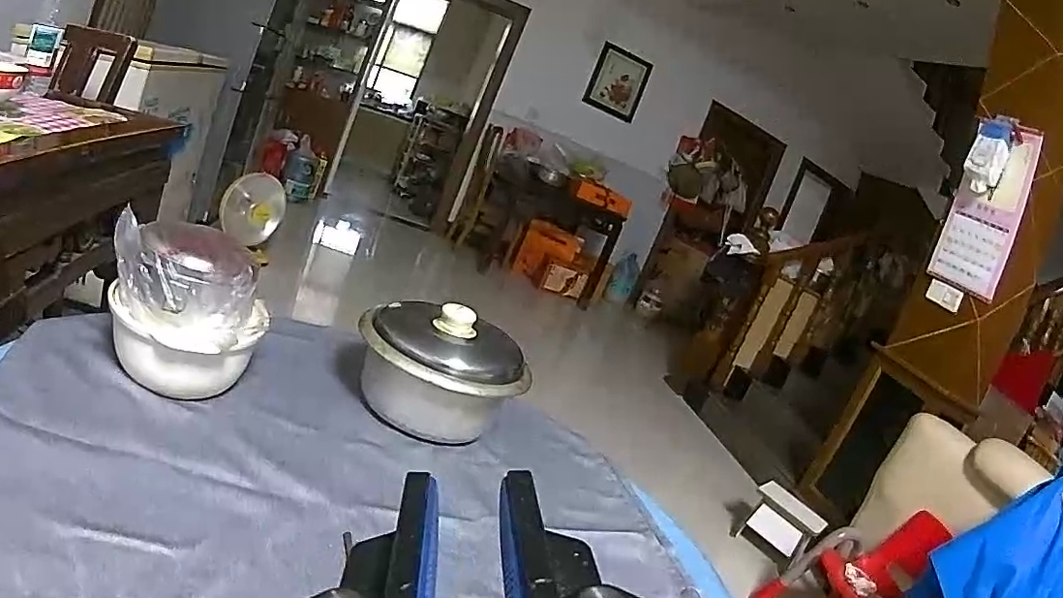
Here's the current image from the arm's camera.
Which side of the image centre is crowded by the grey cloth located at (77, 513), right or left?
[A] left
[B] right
A
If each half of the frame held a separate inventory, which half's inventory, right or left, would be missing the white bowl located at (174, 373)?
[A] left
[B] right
B
